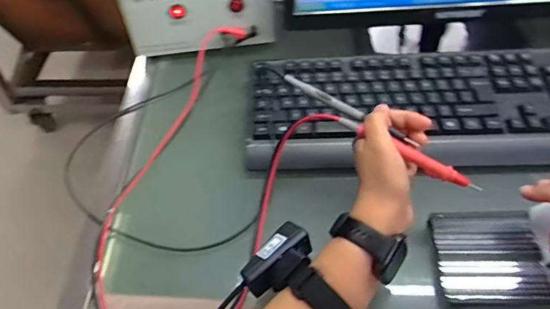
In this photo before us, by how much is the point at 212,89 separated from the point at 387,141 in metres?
0.33

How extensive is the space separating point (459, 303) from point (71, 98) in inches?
55.89

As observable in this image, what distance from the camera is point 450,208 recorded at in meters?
0.48

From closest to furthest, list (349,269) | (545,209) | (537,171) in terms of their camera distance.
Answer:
1. (349,269)
2. (545,209)
3. (537,171)

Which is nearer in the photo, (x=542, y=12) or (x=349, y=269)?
(x=349, y=269)

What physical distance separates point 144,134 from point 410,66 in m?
0.36

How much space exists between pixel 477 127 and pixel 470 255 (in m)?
0.16

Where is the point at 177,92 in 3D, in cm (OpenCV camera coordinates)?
(-13.5, -8.6, 63.5)

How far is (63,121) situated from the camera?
1.61 metres

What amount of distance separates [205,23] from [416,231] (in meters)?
0.39

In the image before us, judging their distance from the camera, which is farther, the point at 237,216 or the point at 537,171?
the point at 237,216

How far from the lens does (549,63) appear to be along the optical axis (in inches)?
23.32

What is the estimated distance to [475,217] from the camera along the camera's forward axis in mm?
477

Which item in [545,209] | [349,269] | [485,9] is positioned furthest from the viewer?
[485,9]

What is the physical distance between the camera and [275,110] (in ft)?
1.84

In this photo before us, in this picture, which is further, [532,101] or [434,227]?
[532,101]

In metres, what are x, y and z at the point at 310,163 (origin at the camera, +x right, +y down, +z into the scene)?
(0.041, 0.011, 0.541)

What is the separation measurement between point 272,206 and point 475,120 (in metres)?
0.26

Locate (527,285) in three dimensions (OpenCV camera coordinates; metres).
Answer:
(0.226, 0.117, 0.432)

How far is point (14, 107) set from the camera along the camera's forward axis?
144.8 centimetres

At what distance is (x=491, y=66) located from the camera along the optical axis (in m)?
0.59

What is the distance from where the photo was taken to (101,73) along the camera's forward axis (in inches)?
74.91

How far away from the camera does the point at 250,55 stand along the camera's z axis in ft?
2.25
